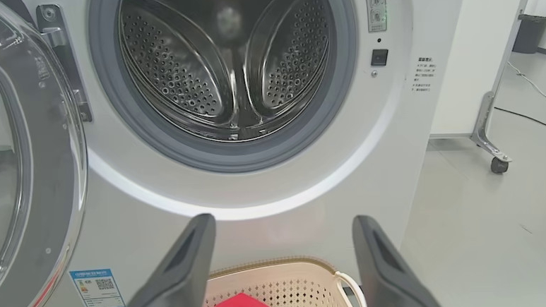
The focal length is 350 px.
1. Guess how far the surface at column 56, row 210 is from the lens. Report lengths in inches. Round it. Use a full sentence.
The distance from the camera to the surface at column 56, row 210 is 13 inches.
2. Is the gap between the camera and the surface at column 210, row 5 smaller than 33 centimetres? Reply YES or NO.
NO
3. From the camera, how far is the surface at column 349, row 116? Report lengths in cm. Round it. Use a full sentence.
The camera sees the surface at column 349, row 116 at a depth of 49 centimetres.
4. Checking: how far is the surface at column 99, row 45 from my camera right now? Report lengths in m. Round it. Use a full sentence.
Looking through the camera, the surface at column 99, row 45 is about 0.42 metres away.
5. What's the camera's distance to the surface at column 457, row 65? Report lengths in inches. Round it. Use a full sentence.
The surface at column 457, row 65 sits 43 inches from the camera.
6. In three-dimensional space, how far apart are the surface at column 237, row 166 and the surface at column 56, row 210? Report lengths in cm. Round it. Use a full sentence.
A string stretched from the surface at column 237, row 166 to the surface at column 56, row 210 would measure 24 centimetres.
